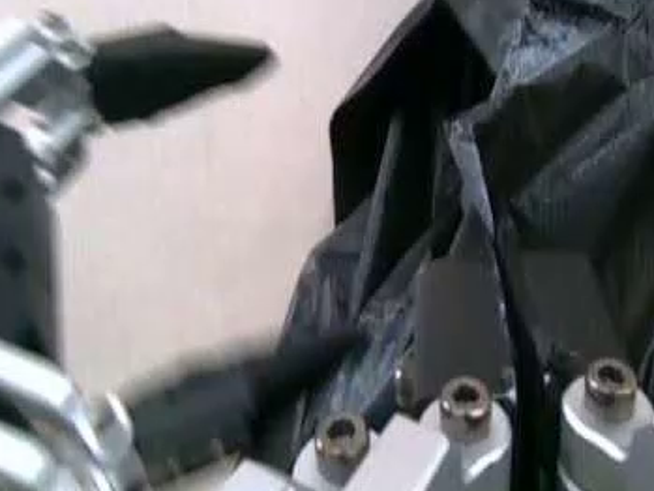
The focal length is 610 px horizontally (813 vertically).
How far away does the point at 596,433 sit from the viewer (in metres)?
0.08

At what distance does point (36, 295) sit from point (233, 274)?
261mm

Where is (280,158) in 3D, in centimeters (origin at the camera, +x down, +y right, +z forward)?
(-4.3, -2.8, 40.5)

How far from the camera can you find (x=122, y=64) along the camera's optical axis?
0.22 m

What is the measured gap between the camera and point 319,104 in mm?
384

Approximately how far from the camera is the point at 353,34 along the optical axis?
0.36m

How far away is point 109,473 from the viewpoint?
0.483ft

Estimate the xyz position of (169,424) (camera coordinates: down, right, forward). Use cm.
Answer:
(3.2, -3.7, 15.6)

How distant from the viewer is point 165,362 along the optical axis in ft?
1.61

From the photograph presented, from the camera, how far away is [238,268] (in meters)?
0.44

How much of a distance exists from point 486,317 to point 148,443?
0.293 feet

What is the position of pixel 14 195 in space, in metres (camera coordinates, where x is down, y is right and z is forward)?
(-0.011, -0.089, 0.191)

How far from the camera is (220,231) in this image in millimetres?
440

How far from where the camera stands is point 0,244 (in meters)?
0.18

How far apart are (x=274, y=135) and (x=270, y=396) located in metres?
0.26
